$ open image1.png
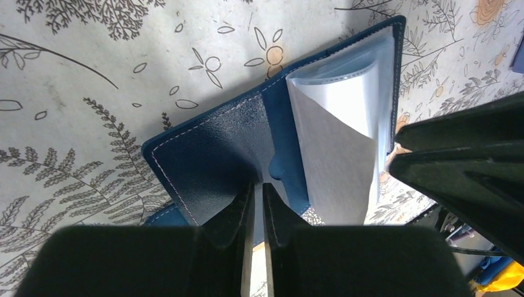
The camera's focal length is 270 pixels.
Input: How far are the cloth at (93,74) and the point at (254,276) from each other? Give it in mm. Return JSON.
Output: {"result_mm": 173}
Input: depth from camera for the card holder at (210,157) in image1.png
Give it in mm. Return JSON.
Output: {"result_mm": 130}
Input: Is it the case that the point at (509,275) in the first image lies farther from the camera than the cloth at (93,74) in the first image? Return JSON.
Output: {"result": true}
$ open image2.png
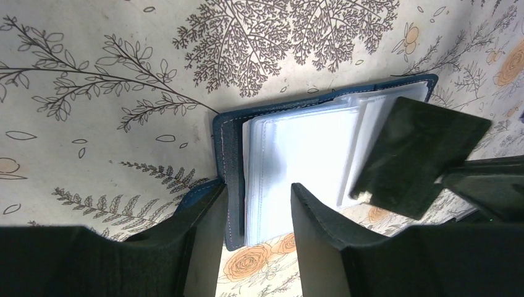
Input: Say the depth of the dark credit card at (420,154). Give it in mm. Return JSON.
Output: {"result_mm": 175}
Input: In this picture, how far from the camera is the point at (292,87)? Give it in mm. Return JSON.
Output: {"result_mm": 140}
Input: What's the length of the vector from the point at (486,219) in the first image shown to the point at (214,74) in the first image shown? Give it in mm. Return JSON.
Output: {"result_mm": 147}
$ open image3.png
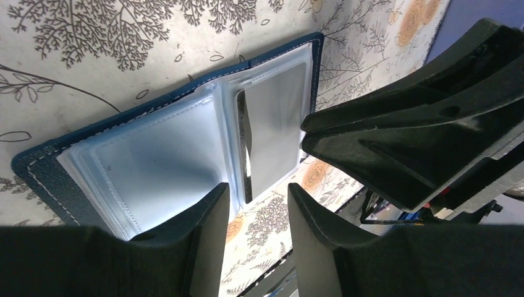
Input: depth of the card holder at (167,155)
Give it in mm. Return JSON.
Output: {"result_mm": 124}
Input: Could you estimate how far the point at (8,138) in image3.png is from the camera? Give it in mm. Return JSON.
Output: {"result_mm": 86}
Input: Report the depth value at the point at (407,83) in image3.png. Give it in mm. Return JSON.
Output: {"result_mm": 162}
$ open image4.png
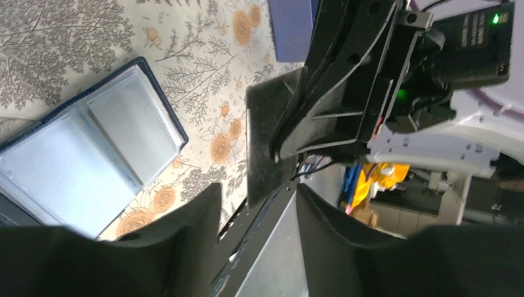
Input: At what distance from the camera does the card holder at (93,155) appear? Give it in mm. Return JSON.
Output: {"result_mm": 213}
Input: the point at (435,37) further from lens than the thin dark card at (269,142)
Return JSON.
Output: {"result": true}
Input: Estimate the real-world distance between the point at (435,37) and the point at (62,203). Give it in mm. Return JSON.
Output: {"result_mm": 317}
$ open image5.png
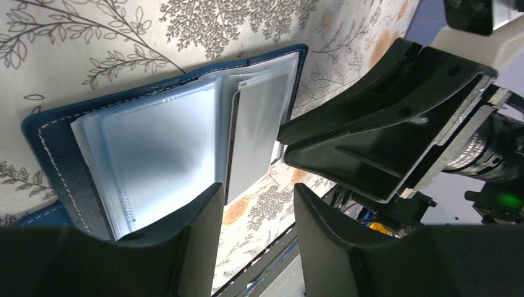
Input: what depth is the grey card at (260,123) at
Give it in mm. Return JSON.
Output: {"result_mm": 182}
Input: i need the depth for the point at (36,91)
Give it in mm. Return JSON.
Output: {"result_mm": 86}
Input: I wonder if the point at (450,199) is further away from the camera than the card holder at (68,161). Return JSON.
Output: {"result": true}
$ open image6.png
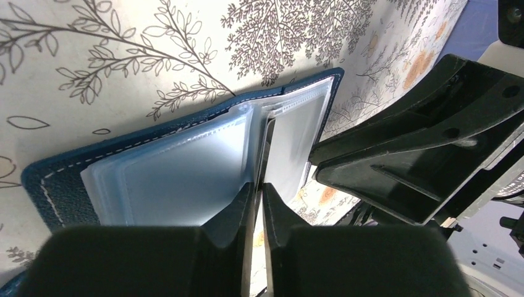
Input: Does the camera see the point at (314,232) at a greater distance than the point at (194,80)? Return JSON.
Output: {"result": false}
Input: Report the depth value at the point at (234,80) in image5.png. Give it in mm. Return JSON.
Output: {"result_mm": 146}
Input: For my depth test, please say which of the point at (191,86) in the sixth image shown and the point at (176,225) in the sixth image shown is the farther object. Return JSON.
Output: {"result": "point at (176,225) in the sixth image shown"}
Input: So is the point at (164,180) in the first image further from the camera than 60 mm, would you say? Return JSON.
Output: {"result": true}
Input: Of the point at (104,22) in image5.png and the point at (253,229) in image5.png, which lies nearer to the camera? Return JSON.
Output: {"result": "point at (104,22) in image5.png"}
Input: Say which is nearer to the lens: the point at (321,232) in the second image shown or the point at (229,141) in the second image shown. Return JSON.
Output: {"result": "point at (321,232) in the second image shown"}
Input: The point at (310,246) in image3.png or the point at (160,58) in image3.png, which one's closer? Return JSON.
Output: {"result": "point at (310,246) in image3.png"}
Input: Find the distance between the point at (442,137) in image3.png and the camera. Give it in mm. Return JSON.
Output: {"result_mm": 142}
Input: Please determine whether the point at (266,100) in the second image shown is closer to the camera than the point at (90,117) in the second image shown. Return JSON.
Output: {"result": false}
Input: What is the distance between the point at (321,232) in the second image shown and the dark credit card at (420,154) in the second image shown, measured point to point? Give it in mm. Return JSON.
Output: {"result_mm": 134}
